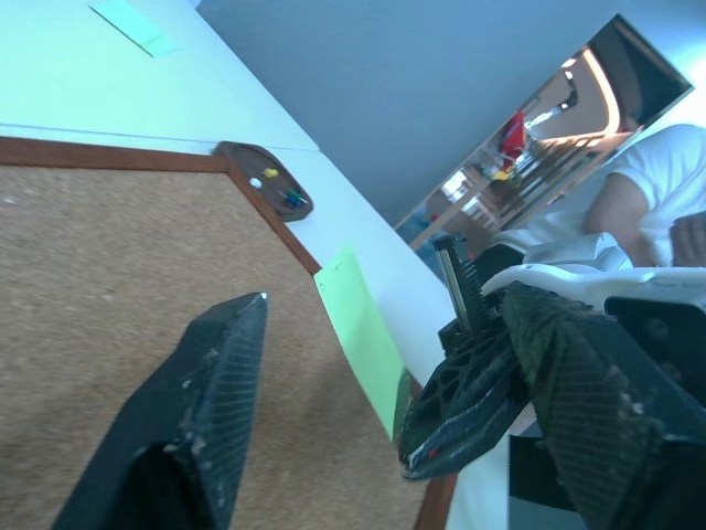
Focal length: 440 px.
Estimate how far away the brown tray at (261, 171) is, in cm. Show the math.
Real size ≈ 10.2 cm
Edge pixels: (230, 141), (306, 215)
Apparent size = √((306 - 230)² + (215 - 141)²) = 106 px
Distance = focal length × real size / apparent size = 440 × 10.2 / 106 = 42.3 cm
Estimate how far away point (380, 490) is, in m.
0.231
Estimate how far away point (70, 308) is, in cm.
17.0
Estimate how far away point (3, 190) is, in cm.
18.5
